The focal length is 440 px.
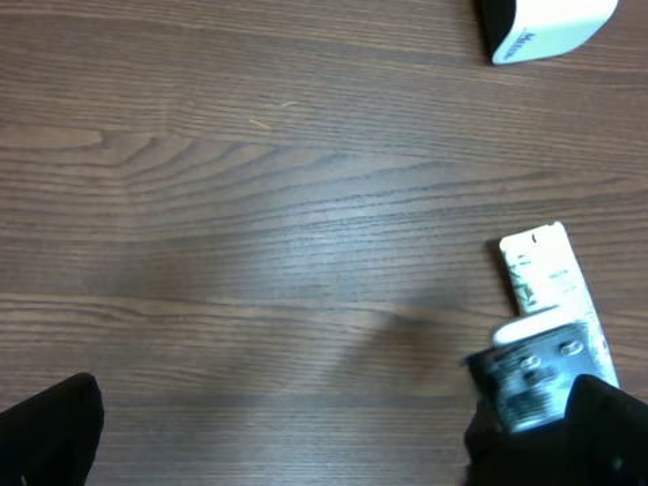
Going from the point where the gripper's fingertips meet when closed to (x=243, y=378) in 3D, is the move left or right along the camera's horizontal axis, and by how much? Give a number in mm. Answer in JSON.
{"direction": "left", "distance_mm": 60}

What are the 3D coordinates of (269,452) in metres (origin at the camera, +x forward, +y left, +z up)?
(0.330, 0.041, -0.159)

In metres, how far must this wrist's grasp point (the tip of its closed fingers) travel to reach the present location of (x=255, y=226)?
0.253

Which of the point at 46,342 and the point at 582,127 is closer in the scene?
the point at 46,342

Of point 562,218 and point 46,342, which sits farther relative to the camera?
point 562,218

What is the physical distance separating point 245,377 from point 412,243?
168 millimetres

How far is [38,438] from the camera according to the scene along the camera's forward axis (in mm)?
75

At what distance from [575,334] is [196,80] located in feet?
1.004

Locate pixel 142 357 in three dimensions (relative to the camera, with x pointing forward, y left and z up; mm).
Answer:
(320, 133, -83)

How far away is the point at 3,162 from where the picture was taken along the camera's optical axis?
315mm

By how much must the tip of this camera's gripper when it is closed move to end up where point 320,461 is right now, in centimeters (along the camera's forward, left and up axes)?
(24.0, 0.2, -13.4)

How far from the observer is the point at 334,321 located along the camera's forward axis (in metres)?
0.343

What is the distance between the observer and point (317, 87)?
13.89 inches

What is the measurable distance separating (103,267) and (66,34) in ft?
0.580

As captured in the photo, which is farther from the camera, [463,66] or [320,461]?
[463,66]

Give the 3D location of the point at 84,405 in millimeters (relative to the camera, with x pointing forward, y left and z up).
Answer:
(88, 49, -33)

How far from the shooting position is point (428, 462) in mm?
348

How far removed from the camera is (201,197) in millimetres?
334

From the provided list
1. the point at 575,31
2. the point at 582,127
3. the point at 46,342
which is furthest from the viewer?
the point at 582,127

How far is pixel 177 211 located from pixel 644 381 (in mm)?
424

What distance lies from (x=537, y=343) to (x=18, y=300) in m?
0.336

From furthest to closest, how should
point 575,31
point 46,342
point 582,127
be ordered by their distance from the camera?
point 582,127, point 575,31, point 46,342

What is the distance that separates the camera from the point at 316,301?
1.122 feet

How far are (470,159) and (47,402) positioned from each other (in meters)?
0.353

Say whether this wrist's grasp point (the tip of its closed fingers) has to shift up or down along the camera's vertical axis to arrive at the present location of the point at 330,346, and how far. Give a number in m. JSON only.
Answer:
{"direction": "down", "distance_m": 0.046}

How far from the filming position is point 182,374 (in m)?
0.324

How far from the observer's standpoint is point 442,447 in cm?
35.0
